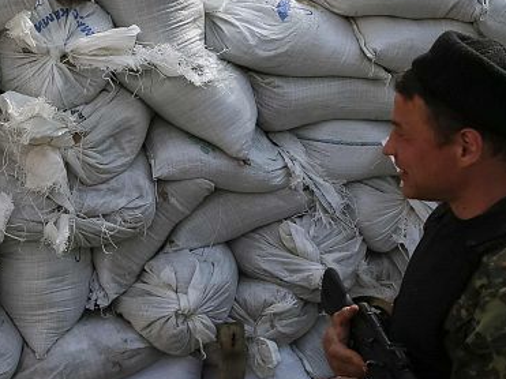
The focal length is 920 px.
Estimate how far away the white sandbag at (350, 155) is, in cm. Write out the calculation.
Endpoints: (295, 136), (389, 123)
Actual size ~ 28.4 cm
Size in pixels = sqrt((389 - 295)**2 + (136 - 123)**2) = 95 px
Depth = focal length * actual size / size in pixels = 920 * 28.4 / 95 = 275.0 cm
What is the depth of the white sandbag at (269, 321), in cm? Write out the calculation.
Endpoints: (289, 289), (249, 370)
Actual size ~ 26.0 cm
Size in pixels = sqrt((289 - 249)**2 + (370 - 289)**2) = 90 px
Depth = focal length * actual size / size in pixels = 920 * 26.0 / 90 = 265.8 cm
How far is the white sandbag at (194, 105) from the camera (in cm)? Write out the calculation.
Endpoints: (119, 74), (251, 145)
Actual size ~ 40.6 cm
Size in pixels = sqrt((251 - 119)**2 + (145 - 74)**2) = 150 px
Depth = focal length * actual size / size in pixels = 920 * 40.6 / 150 = 249.0 cm
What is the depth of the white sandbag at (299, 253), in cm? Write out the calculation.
Endpoints: (235, 240), (350, 288)
Actual size ~ 36.3 cm
Size in pixels = sqrt((350 - 235)**2 + (288 - 240)**2) = 125 px
Depth = focal length * actual size / size in pixels = 920 * 36.3 / 125 = 267.2 cm
